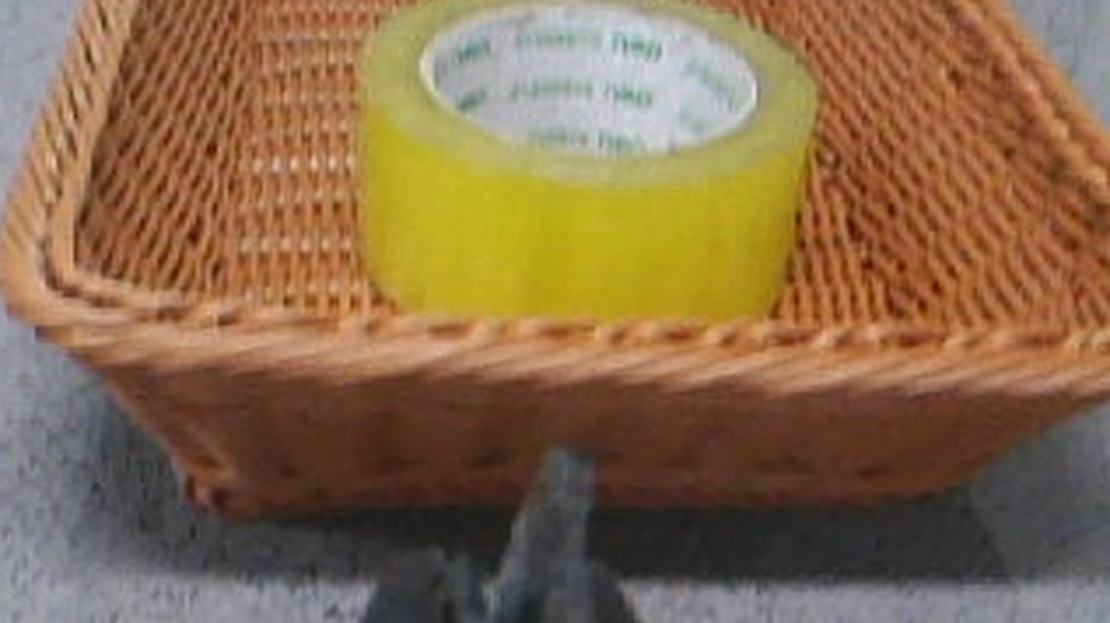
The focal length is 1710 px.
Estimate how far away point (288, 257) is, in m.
0.44
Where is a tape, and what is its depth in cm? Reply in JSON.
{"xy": [586, 106], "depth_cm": 46.0}
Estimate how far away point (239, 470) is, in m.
0.34
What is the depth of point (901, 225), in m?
0.45
